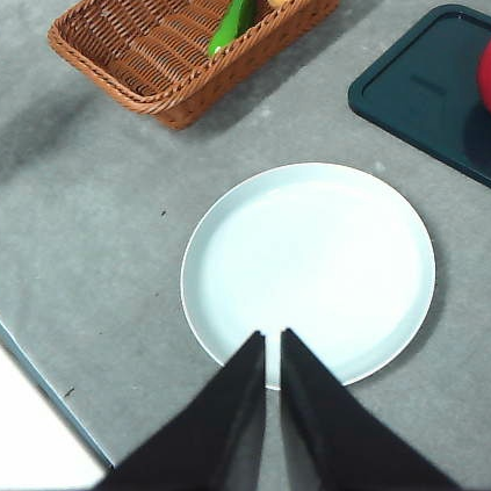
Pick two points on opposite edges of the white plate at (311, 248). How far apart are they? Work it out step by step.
Physical size ≈ 18.4 cm
Edge pixels: (182, 282), (434, 266)
Apparent size = √((434 − 182)² + (282 − 266)²) = 253 px
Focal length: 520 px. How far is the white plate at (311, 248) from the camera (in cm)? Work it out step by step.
Distance from the camera = focal length × physical size ÷ apparent size = 520 × 18.4 ÷ 253 = 37.8 cm
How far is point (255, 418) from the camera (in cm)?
9.9
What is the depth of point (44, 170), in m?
0.51
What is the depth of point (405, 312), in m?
0.36
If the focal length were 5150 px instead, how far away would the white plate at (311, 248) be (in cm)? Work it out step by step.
Distance from the camera = focal length × physical size ÷ apparent size = 5150 × 18.4 ÷ 253 = 374.5 cm
